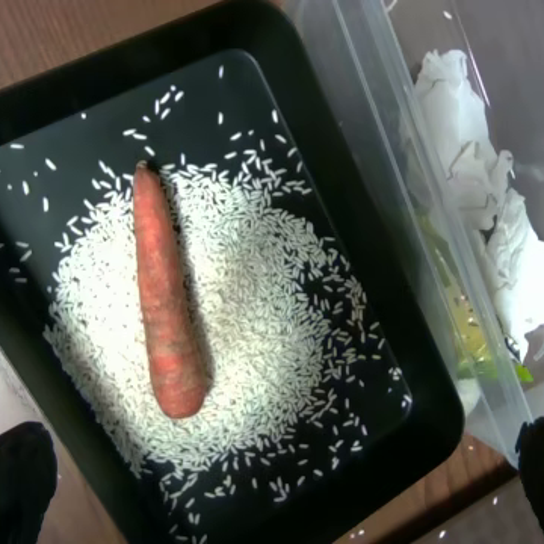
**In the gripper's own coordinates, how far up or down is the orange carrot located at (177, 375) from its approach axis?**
85 mm down

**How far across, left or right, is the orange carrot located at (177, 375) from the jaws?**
53 mm left

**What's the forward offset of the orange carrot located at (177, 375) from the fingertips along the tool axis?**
130 mm

